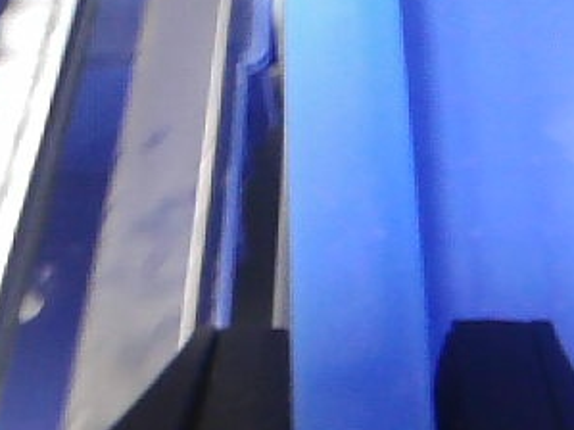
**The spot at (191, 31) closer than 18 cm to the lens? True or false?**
false

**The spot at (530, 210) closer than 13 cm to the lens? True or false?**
false

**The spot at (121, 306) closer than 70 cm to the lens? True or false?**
true

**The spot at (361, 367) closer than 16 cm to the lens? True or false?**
true

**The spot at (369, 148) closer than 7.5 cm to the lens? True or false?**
false

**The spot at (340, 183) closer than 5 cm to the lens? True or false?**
false

